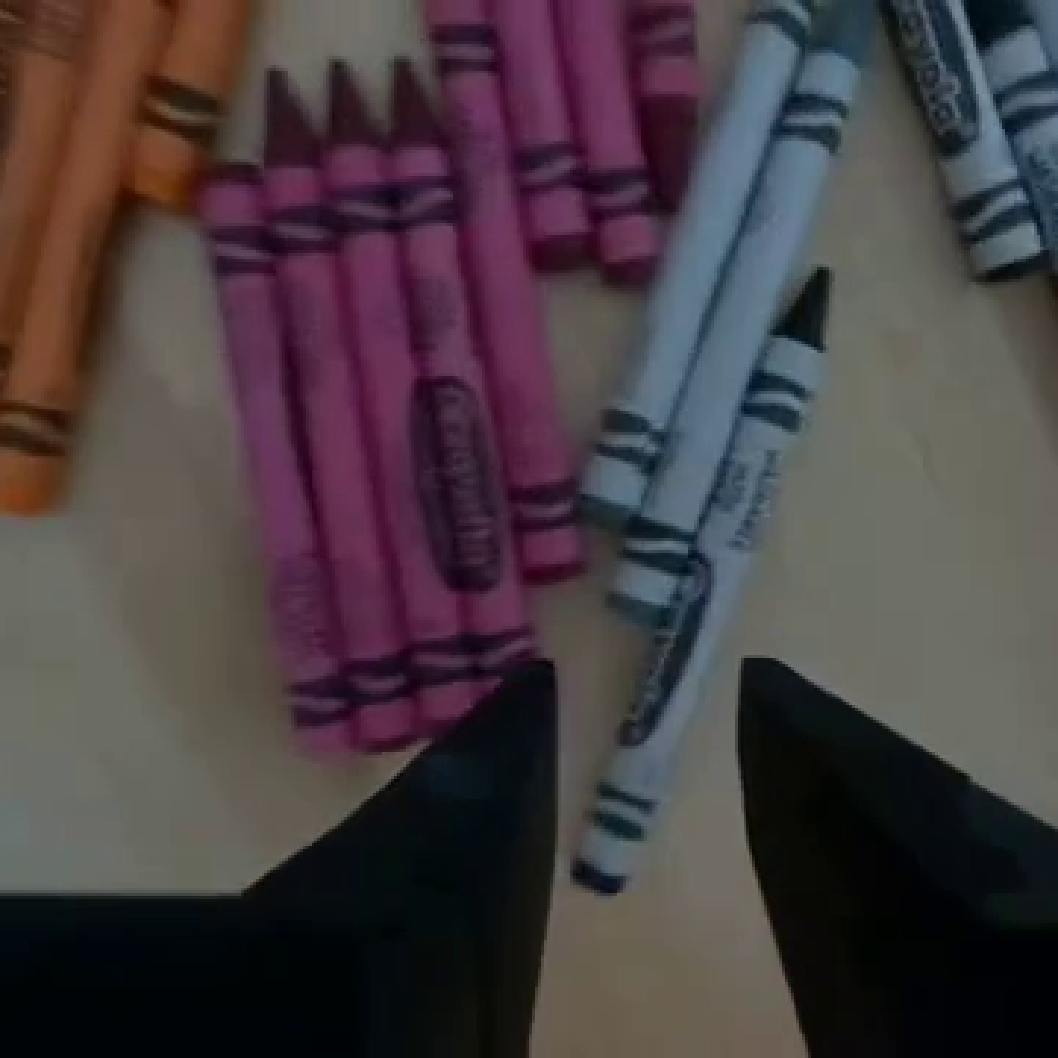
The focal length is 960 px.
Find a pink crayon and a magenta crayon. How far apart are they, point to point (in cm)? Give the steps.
Pink crayon: pixel (307, 636), depth ≈ 13.1 cm
Magenta crayon: pixel (348, 504), depth ≈ 13.0 cm
Offset across the image ≈ 1.9 cm
Depth offset = 13.1 - 13.0 = 0.1 cm
Straight-line distance = √(offset across the image² + depth offset²) = √(1.9² + 0.1²) = 1.9 cm
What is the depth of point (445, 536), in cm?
13.1
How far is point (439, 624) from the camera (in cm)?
13.1
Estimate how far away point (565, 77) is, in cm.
12.8
